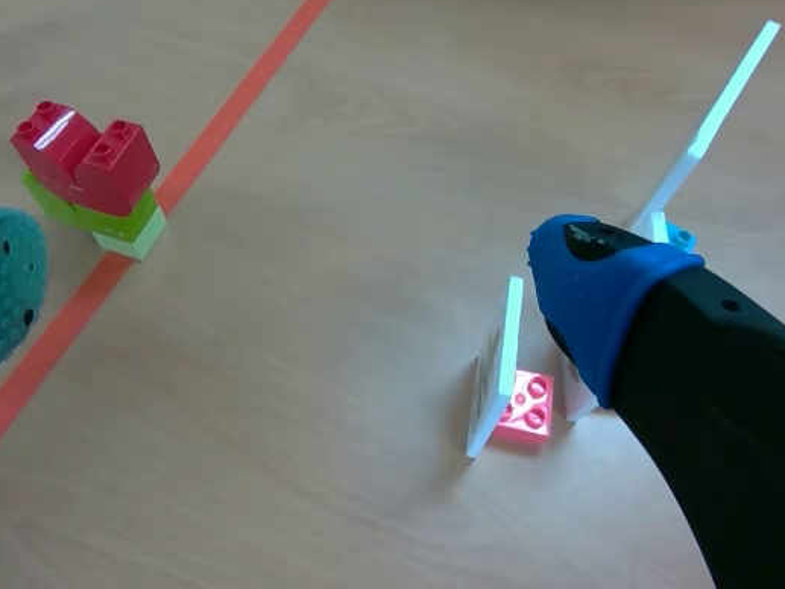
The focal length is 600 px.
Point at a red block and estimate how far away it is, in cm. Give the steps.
Location: (526, 421)
Edges: (519, 442), (531, 372)
Apparent span = √((531 - 519)² + (442 - 372)²) = 71 px
Actual span ≈ 3.7 cm
Distance = focal length · actual span / apparent span = 600 · 3.7 / 71 = 31.3 cm
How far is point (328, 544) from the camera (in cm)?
29.0
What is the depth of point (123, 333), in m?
0.355
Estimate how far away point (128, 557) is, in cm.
28.9
